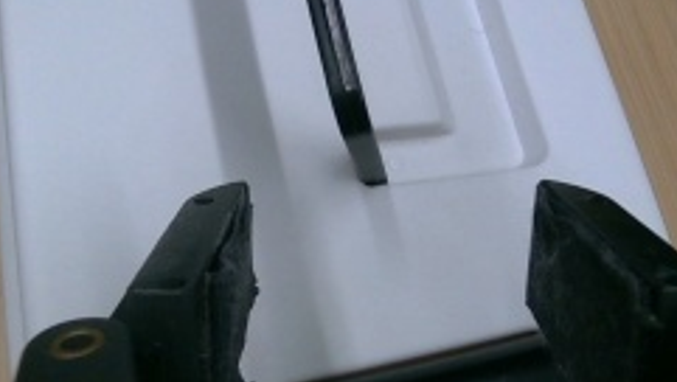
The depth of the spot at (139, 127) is 14.6 cm.
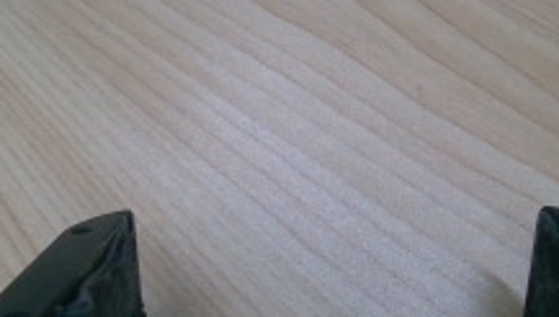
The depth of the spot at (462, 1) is 15.1 cm.
